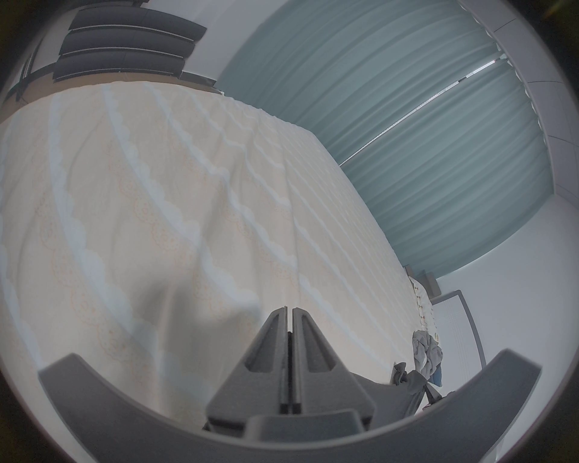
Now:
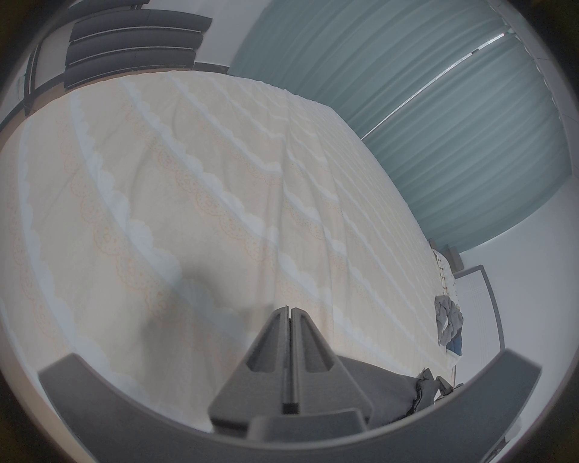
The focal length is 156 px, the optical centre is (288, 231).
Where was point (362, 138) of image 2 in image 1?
[339, 162]
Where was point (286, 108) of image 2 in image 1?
[250, 131]
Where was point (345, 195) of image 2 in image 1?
[311, 248]
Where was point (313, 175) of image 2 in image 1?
[265, 228]
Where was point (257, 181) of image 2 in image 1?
[162, 258]
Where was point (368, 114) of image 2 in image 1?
[349, 140]
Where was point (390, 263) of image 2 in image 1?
[364, 324]
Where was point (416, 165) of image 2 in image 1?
[394, 192]
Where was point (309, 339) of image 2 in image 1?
on the gripper
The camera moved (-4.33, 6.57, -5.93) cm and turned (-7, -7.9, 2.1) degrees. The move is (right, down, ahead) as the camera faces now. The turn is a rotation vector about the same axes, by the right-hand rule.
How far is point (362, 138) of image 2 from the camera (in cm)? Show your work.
Match in image 1: (339, 162)
Lens distortion: too large to triangulate
Estimated depth ≈ 119.7 cm
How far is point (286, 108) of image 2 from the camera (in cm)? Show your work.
Match in image 1: (250, 131)
Lens distortion: too large to triangulate
Estimated depth ≈ 33.0 cm
